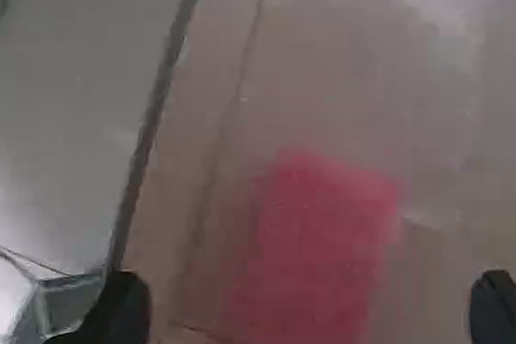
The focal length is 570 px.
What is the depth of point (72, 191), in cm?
74.6
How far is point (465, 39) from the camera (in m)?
0.225
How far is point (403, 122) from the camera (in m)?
0.218
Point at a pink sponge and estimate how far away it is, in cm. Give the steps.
Pixel: (324, 220)
Edge pixels: (250, 245), (375, 284)
Span in the image = √((375 - 250)² + (284 - 245)²) = 131 px
Physical span ≈ 4.5 cm
Distance = focal length · physical span / span in the image = 570 · 4.5 / 131 = 19.6 cm
